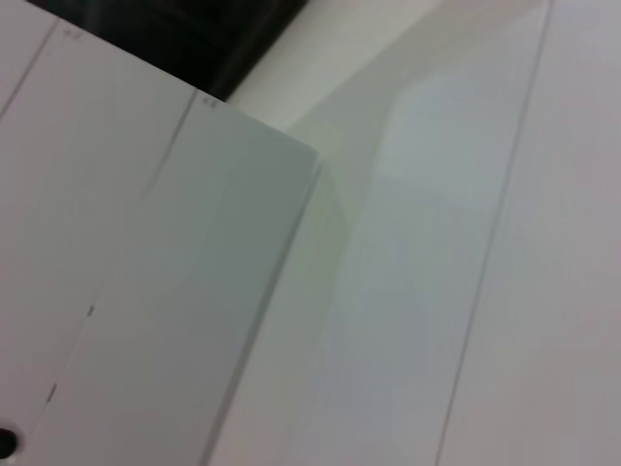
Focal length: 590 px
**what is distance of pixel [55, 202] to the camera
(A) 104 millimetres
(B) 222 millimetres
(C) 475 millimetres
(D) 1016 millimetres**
(D)

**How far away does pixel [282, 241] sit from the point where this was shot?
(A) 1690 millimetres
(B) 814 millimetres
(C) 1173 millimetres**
(C)

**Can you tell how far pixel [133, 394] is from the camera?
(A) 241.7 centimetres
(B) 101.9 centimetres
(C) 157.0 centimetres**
(B)

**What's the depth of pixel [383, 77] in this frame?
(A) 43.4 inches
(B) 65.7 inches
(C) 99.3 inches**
(A)

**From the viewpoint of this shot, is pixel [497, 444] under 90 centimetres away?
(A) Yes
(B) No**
(A)

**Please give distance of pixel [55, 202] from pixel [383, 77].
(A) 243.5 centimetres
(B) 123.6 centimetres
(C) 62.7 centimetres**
(C)

